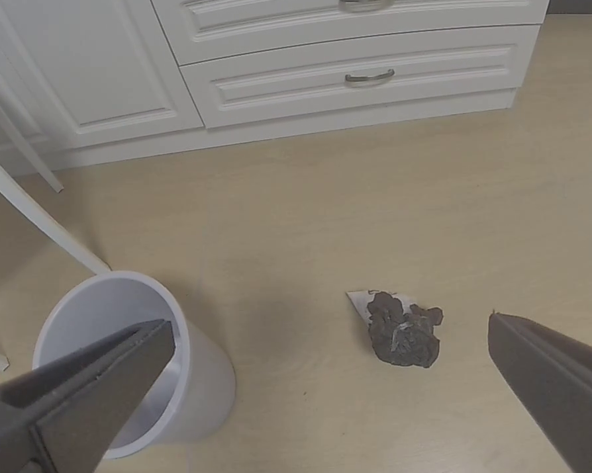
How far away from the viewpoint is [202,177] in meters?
0.825

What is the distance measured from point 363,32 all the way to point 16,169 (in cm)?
109.4

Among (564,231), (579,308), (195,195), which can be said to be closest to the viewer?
(579,308)

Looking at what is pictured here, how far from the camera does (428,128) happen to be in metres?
0.782

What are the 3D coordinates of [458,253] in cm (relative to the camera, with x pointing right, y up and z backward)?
(30.6, -4.2, -62.0)

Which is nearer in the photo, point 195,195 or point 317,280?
point 317,280

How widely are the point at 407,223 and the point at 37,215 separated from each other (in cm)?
68.4

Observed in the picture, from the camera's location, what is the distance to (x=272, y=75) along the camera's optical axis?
661mm

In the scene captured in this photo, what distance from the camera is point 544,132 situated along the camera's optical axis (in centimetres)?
71.0

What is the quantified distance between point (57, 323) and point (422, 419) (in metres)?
0.540

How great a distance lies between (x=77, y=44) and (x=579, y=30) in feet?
5.355

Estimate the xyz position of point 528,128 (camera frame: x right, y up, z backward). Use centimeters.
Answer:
(59.5, 25.1, -72.9)

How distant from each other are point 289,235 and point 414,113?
1.400ft

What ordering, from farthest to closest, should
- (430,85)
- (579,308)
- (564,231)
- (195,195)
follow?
(195,195) → (430,85) → (564,231) → (579,308)

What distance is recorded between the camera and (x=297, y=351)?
1.940ft

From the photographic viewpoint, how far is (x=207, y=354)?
0.468m

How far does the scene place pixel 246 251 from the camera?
0.705 m

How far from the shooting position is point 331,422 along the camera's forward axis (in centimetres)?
52.8

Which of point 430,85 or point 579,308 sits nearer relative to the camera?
point 579,308

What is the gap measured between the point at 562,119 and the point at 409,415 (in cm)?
80.9

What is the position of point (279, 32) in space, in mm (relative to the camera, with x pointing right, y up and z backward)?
(-37, 379, -569)

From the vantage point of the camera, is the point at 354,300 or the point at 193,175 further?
the point at 193,175

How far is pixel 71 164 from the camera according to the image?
2.959 ft
